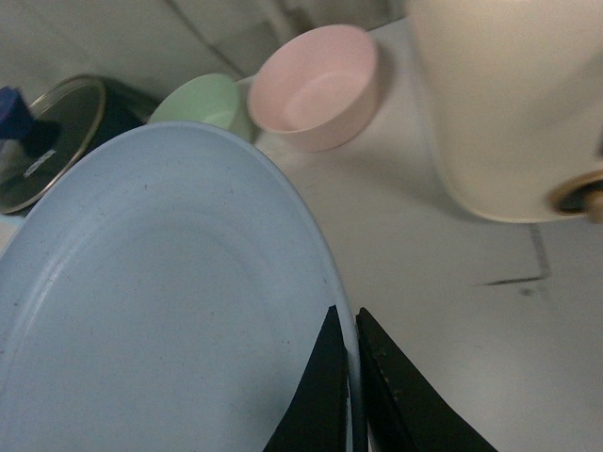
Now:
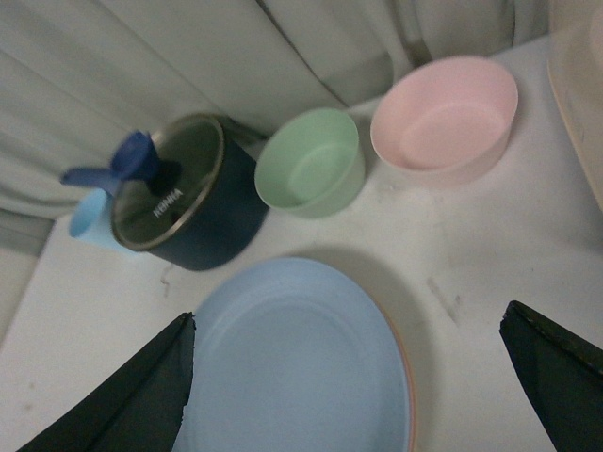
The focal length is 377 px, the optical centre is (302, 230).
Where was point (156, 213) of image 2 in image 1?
[26, 174]
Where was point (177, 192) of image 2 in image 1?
[51, 152]
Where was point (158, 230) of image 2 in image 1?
[29, 192]
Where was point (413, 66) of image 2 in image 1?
[295, 34]
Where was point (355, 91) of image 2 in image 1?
[246, 59]
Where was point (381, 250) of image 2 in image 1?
hidden
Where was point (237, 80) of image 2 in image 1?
[119, 39]
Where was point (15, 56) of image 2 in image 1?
out of view
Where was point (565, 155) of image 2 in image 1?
[421, 121]
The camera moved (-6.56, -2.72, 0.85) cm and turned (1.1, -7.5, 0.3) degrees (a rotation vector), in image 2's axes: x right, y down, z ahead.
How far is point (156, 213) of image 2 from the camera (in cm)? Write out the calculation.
In image 1: (26, 174)
Lens distortion: small
Corrected for the turn = (26, 174) rotated by (-1.1, 7.5, -0.3) degrees = (96, 187)
Disparity in x = 96 − 156 = -60 px
Pixels from centre = 96 − 302 = -206 px
Depth = (focal length × move right − pixels from centre × move ahead) / disparity = (377 × (-6.56) − (-206) × 0.85) / (-60) = (-2473.12 − (-175.1)) / (-60) = -2298.02 / (-60) = 38.3 cm
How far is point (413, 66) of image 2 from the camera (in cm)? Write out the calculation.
In image 1: (295, 34)
Lens distortion: small
Corrected for the turn = (295, 34) rotated by (-1.1, 7.5, -0.3) degrees = (343, 42)
Disparity in x = 343 − 413 = -70 px
Pixels from centre = 343 − 302 = 41 px
Depth = (focal length × move right − pixels from centre × move ahead) / disparity = (377 × (-6.56) − 41 × 0.85) / (-70) = (-2473.12 − 34.85) / (-70) = -2507.97 / (-70) = 35.8 cm
